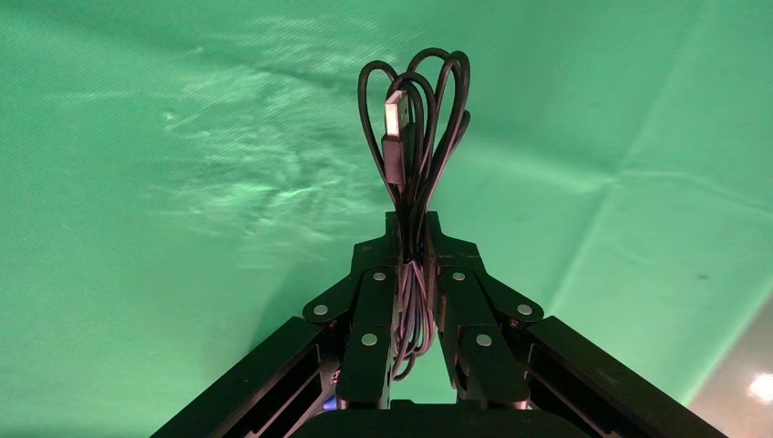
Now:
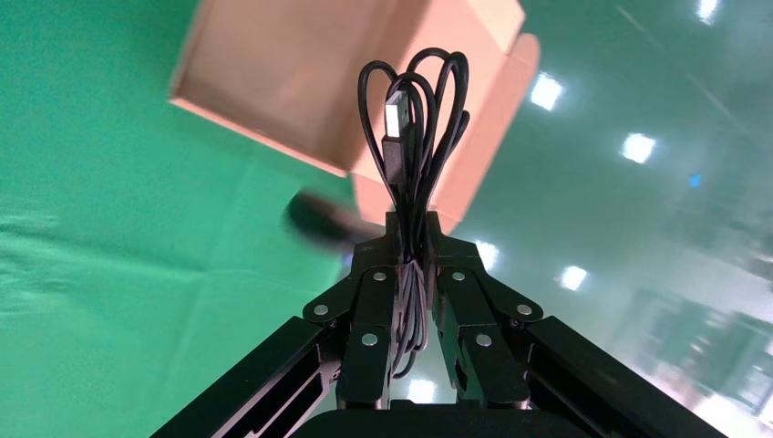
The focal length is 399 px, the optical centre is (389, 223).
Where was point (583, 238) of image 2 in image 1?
out of view
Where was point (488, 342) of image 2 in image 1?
on the gripper
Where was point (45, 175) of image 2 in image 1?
out of view
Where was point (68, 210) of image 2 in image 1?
[417, 45]
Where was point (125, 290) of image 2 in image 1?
[481, 205]
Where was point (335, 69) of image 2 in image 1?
out of view
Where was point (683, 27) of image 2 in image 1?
out of view
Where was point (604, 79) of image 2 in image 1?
out of view
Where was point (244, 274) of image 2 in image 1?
[670, 182]
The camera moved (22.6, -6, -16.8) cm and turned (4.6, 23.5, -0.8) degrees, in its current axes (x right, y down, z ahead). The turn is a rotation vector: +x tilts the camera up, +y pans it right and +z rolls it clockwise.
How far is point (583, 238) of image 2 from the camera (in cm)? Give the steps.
Same point in image 1: out of view, so can't triangulate
Depth by eye ~ 73.8 cm
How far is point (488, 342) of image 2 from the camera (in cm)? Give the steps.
Same point in image 1: it moves with the camera, so can't triangulate
Depth by eye ~ 8.6 cm
